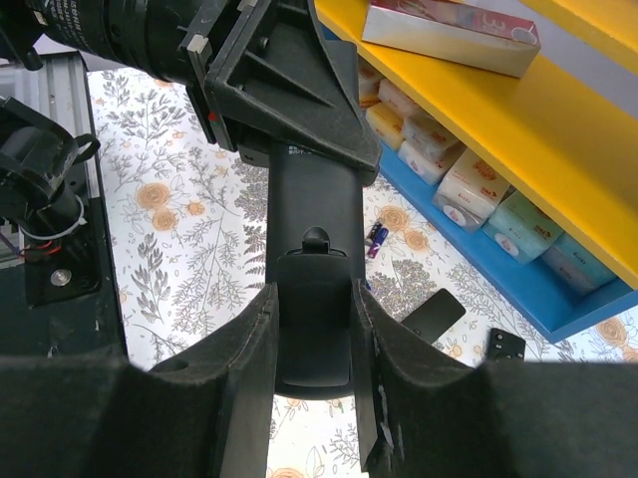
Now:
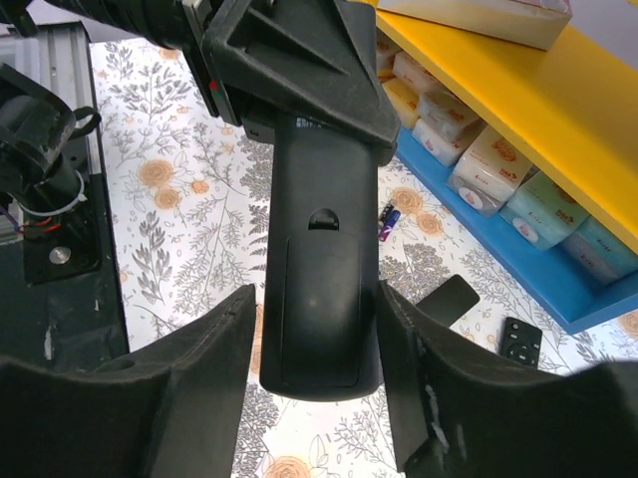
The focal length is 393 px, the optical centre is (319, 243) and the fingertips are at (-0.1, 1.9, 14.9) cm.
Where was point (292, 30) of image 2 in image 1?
[283, 69]
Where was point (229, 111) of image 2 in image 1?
[226, 139]
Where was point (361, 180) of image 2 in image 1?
[348, 201]
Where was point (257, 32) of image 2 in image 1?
[252, 70]
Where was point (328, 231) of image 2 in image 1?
[319, 248]
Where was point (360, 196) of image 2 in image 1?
[347, 215]
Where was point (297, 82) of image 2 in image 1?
[289, 115]
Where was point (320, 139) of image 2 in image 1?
[310, 165]
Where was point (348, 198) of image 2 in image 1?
[336, 217]
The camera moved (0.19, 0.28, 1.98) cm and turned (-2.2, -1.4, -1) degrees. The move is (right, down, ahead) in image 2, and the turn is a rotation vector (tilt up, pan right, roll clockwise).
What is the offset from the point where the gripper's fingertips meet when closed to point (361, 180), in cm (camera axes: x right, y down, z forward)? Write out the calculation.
In image 1: (348, 201)
Lens distortion: small
Corrected for the turn = (348, 201) rotated by (2.2, 1.4, 1) degrees = (359, 186)
Disparity in y = 186 - 180 = 6 px, too small to triangulate
Depth by eye ≈ 16.3 cm
Right of the camera = (x - centre x) * depth / focal length = (361 - 319) * 16.3 / 393 = 1.7 cm
Down from the camera = (y - centre y) * depth / focal length = (180 - 243) * 16.3 / 393 = -2.6 cm
Offset = (right, down, depth) - fingertips = (1.7, -2.6, 16.3) - (-0.1, 1.9, 14.9) = (1.8, -4.5, 1.4) cm
Would the fingertips close on that exact spot? no
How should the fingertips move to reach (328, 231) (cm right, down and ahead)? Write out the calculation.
In image 1: (319, 248)
Lens distortion: small
Corrected for the turn = (319, 248) rotated by (2.2, 1.4, 1) degrees = (329, 233)
Disparity in y = 233 - 231 = 2 px, too small to triangulate
Depth by eye ≈ 15.0 cm
Right of the camera = (x - centre x) * depth / focal length = (328 - 319) * 15.0 / 393 = 0.3 cm
Down from the camera = (y - centre y) * depth / focal length = (231 - 243) * 15.0 / 393 = -0.5 cm
Offset = (right, down, depth) - fingertips = (0.3, -0.5, 15.0) - (-0.1, 1.9, 14.9) = (0.4, -2.4, 0.1) cm
Would the fingertips close on that exact spot? no
